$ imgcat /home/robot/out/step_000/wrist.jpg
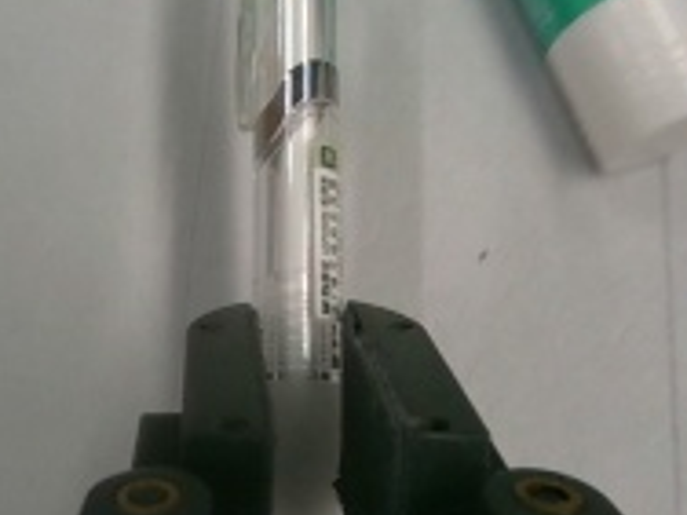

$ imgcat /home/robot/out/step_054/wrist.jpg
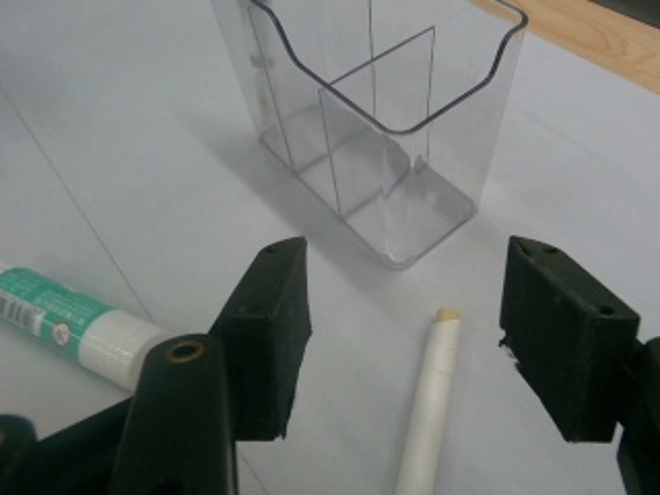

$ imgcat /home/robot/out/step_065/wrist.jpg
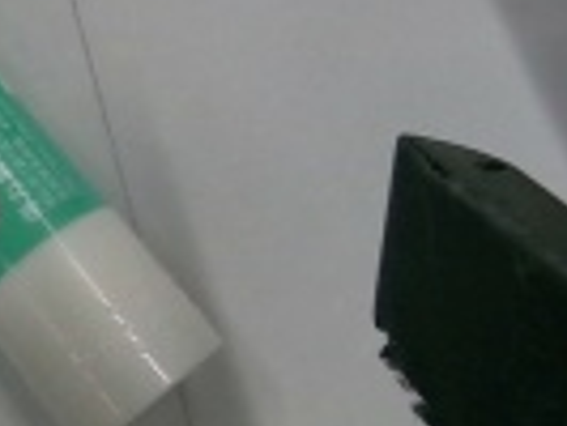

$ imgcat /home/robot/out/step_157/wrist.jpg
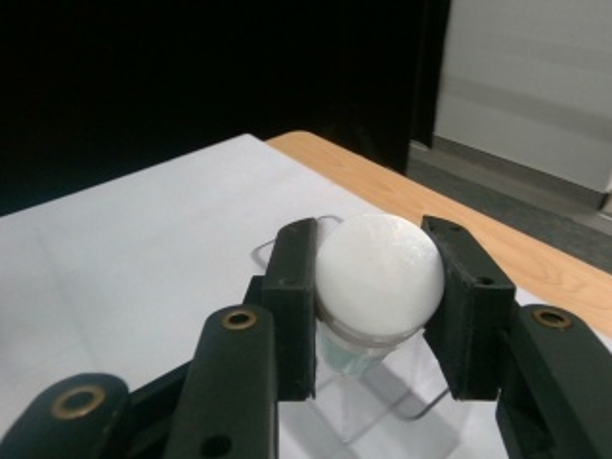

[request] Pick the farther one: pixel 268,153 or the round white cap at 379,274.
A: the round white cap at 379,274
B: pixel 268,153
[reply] B: pixel 268,153
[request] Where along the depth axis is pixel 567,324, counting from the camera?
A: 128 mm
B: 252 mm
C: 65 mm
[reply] C: 65 mm
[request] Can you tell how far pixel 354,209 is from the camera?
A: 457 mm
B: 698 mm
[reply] A: 457 mm
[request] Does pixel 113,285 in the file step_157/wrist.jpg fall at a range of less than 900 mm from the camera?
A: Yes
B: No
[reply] A: Yes
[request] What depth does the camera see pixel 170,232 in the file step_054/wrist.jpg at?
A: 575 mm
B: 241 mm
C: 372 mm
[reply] B: 241 mm
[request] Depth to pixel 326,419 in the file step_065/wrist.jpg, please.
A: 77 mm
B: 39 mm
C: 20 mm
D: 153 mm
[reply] D: 153 mm
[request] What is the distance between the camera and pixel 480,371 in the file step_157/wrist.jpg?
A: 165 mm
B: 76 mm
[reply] B: 76 mm
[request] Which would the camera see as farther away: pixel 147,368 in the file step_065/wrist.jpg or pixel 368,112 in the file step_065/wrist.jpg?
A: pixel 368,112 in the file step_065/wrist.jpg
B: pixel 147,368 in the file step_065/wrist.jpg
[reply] A: pixel 368,112 in the file step_065/wrist.jpg
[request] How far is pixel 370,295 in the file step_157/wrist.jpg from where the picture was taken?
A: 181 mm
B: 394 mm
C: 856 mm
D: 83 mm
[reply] D: 83 mm
